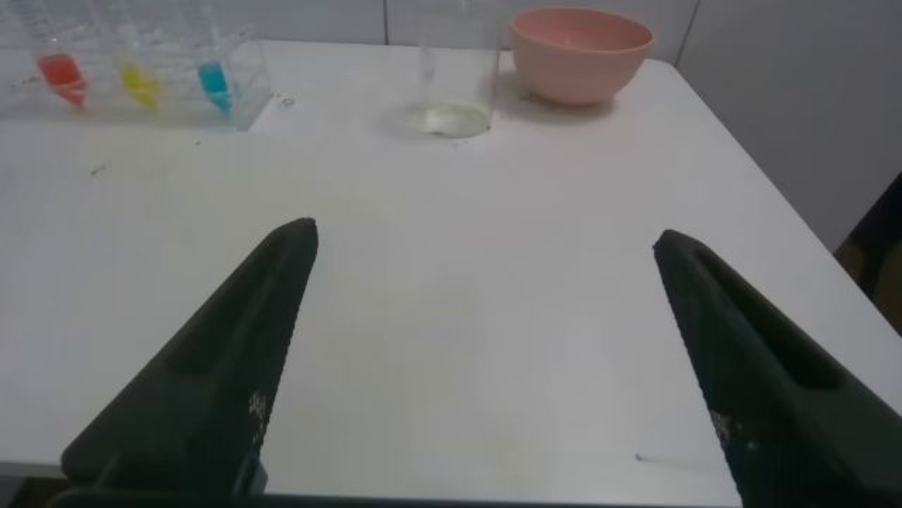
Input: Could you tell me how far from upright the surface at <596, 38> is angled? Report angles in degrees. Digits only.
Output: 23
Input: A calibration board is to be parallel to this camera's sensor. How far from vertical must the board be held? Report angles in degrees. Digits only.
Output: 42
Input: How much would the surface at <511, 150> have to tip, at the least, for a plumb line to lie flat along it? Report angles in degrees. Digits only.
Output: 90
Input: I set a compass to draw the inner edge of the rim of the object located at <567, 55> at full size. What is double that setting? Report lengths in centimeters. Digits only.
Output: 14.2
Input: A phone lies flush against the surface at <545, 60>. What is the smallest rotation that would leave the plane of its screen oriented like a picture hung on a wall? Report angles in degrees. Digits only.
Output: 18
